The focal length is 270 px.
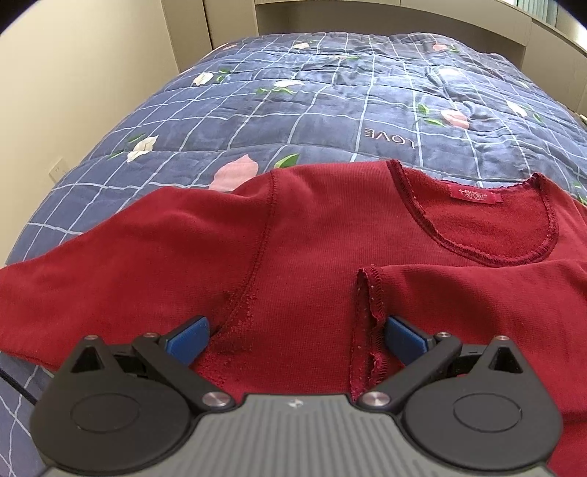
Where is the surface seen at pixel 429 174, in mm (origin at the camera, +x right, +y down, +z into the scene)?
(126, -75, 227)

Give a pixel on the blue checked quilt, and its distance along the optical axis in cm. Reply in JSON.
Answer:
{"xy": [330, 99], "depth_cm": 32.1}

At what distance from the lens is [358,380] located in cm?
12.4

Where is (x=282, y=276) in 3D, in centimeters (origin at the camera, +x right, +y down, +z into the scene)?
(-0.8, 1.3, 15.7)

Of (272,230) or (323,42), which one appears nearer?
(272,230)

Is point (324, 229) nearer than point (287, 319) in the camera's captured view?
No

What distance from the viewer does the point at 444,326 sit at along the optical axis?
133mm

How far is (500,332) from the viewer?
0.120 meters

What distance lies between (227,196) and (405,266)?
4.93 inches

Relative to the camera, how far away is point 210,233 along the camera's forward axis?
0.553 ft

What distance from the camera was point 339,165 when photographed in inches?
8.07

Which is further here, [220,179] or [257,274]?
[220,179]

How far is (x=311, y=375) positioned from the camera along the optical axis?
0.419 ft

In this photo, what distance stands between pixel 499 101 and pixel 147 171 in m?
0.562

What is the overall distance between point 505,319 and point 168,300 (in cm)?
19.9

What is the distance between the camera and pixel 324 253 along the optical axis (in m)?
0.165

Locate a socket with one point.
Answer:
(59, 171)

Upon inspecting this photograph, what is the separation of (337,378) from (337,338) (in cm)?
2.1

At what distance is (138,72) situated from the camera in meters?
1.000
